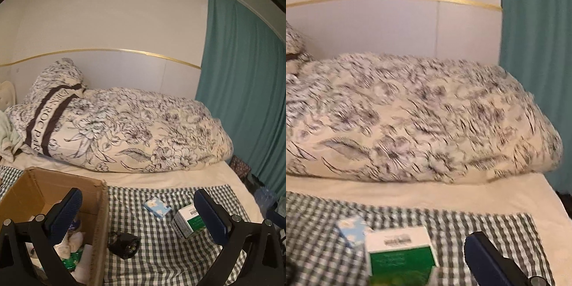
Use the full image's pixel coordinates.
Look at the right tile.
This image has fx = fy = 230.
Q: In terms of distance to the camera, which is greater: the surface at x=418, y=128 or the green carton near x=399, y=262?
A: Probably the surface at x=418, y=128.
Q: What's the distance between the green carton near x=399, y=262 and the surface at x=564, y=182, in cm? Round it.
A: Somewhere around 166 centimeters.
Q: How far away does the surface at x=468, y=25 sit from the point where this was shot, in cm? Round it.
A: Roughly 110 centimeters.
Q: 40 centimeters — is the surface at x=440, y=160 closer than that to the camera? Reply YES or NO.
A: NO
